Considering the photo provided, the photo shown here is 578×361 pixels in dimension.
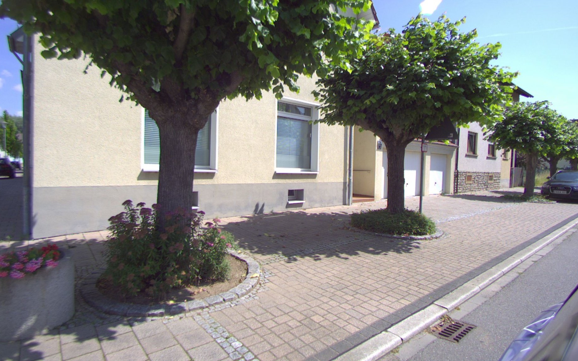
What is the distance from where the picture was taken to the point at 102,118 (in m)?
6.15

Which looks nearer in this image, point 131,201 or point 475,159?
point 131,201

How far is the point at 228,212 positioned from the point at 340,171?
15.0 feet

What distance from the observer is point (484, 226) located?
8.39 metres

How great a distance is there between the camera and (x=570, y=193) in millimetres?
15528

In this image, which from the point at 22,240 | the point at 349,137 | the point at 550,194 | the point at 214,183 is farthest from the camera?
the point at 550,194

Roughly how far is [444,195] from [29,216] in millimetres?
15783

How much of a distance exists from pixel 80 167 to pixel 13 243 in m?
1.61

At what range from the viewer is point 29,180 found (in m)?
5.73

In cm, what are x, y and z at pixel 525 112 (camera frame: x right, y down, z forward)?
(1154, -322, 1538)

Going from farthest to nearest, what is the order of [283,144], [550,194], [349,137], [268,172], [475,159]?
[475,159]
[550,194]
[349,137]
[283,144]
[268,172]

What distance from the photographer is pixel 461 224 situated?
27.7ft

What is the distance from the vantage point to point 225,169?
26.3ft

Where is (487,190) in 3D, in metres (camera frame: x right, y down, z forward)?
(12.63, 0.59, 20.04)

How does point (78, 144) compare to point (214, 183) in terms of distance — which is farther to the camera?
point (214, 183)

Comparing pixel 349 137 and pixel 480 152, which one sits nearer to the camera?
pixel 349 137

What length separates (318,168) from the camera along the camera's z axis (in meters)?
10.3

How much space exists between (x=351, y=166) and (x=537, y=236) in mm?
7208

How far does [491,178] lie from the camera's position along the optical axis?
21336 mm

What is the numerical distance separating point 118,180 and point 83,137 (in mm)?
1017

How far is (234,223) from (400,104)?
4.47 meters

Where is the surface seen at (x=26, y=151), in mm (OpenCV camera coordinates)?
(-4944, -521, 5758)

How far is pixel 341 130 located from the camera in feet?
35.7
